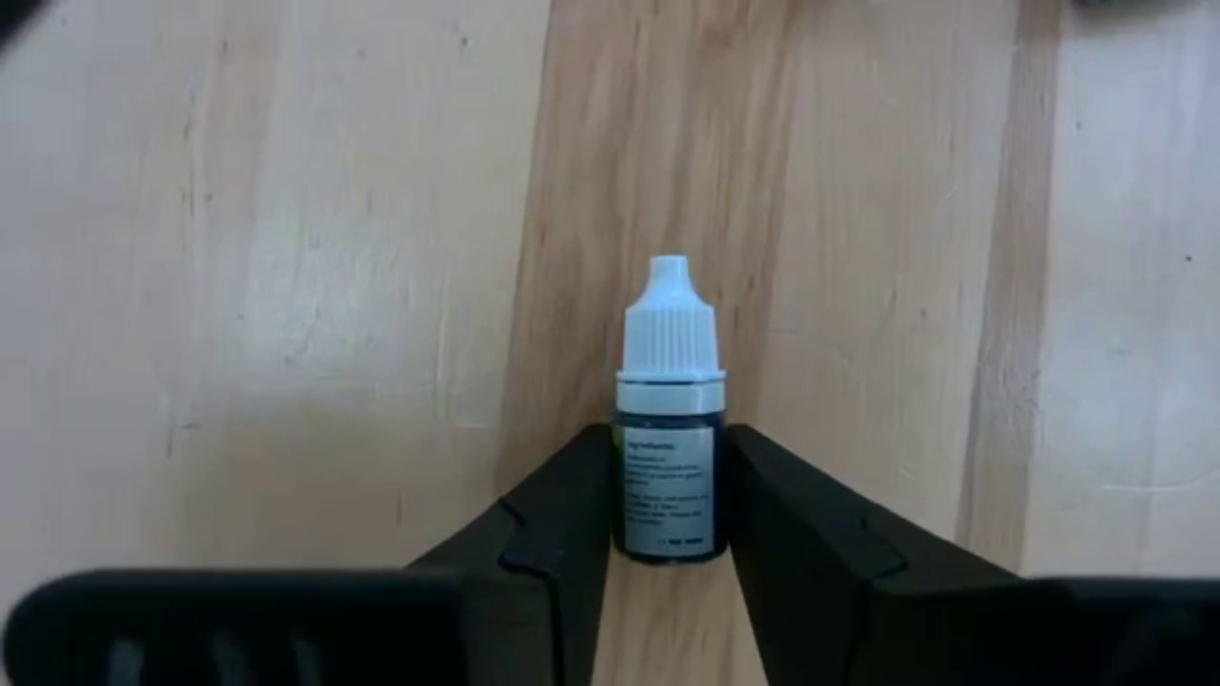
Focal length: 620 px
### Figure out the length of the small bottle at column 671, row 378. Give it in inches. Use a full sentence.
Judging from the image, the small bottle at column 671, row 378 is about 1.8 inches long.

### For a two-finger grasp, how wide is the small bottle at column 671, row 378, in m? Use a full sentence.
The small bottle at column 671, row 378 measures 0.015 meters across.

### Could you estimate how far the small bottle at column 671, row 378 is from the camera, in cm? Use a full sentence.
The range from the camera to the small bottle at column 671, row 378 is 9.0 centimeters.

